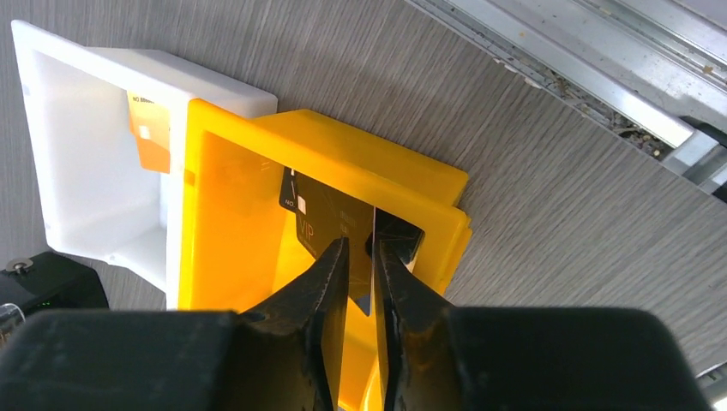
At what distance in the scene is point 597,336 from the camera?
0.107 ft

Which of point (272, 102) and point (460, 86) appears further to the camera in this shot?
point (272, 102)

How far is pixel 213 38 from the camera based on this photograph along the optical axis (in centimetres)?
23.3

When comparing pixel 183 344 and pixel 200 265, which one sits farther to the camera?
pixel 200 265

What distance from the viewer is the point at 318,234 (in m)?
0.191

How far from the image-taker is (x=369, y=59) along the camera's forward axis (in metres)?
0.195

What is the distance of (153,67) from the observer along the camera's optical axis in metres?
0.187

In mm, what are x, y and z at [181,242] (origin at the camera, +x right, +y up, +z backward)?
(-91, -18, -182)

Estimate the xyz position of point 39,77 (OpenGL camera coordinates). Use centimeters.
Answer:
(-17.4, 6.9, -19.6)

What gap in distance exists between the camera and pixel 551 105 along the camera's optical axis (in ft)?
0.546

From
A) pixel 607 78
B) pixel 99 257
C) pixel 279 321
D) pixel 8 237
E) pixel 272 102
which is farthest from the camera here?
pixel 8 237

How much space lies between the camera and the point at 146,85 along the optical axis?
159 mm

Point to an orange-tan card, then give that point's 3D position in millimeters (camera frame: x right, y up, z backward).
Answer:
(147, 132), at (-141, 48, -238)

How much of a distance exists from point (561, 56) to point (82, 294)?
474 mm

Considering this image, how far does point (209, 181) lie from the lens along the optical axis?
169 millimetres

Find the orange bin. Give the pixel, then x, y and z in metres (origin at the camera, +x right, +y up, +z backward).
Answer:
(231, 215), at (-0.071, -0.004, -0.197)

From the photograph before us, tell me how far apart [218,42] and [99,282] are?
315mm

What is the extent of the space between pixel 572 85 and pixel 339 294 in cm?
14.6

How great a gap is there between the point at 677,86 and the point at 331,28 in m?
0.166
